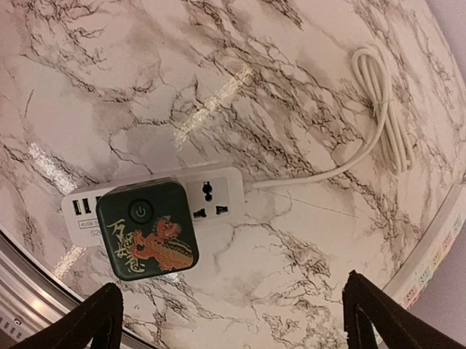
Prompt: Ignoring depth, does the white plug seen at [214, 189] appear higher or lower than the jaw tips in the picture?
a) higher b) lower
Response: a) higher

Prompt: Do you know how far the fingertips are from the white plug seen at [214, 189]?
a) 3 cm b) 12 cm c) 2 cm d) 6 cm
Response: b) 12 cm

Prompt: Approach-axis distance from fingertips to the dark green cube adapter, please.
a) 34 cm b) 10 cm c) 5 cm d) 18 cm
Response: c) 5 cm

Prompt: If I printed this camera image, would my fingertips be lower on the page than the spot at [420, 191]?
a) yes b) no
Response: a) yes

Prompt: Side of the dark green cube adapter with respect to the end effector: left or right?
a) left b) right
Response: a) left

